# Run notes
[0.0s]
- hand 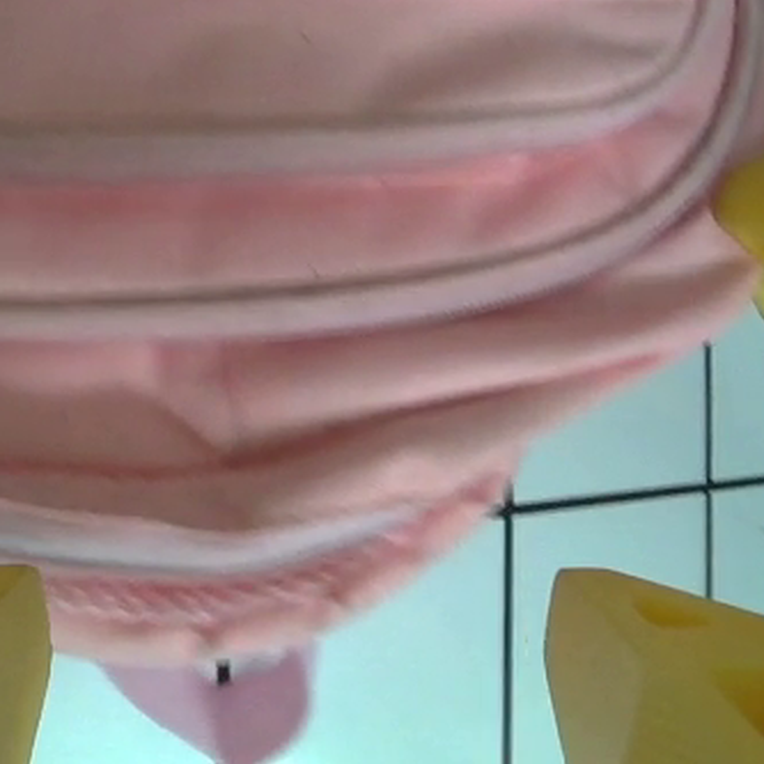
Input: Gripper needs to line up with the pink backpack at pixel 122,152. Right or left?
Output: left
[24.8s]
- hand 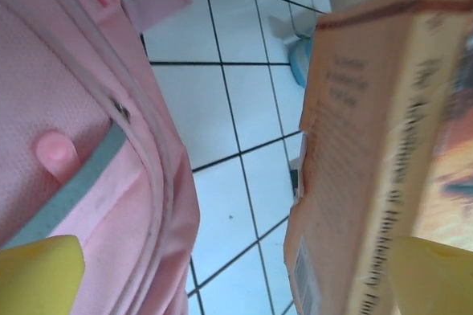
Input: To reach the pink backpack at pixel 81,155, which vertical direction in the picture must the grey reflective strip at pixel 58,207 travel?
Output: up
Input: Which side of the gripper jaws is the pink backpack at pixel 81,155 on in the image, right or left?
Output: left
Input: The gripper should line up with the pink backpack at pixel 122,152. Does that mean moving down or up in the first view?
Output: up
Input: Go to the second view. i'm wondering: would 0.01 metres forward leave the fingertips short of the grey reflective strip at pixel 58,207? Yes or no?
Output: yes
